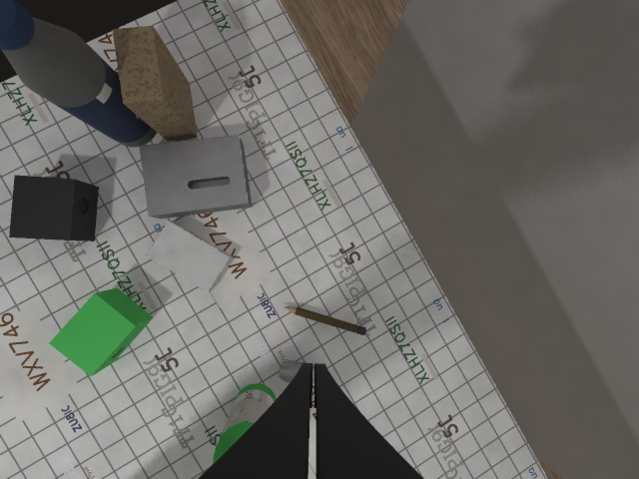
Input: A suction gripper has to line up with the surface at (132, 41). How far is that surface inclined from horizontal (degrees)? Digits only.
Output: 0
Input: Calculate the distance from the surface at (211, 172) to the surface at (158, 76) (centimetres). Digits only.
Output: 9.3
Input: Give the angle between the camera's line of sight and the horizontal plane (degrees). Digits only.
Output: 85
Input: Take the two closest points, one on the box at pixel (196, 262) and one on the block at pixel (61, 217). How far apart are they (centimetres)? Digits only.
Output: 6.2
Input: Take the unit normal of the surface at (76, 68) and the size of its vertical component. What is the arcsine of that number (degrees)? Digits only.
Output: 24
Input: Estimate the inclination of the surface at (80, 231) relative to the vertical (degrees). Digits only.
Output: 0
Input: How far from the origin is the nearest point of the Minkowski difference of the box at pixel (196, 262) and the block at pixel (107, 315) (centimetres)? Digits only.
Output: 5.1
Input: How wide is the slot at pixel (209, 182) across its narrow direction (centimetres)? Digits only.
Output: 0.9
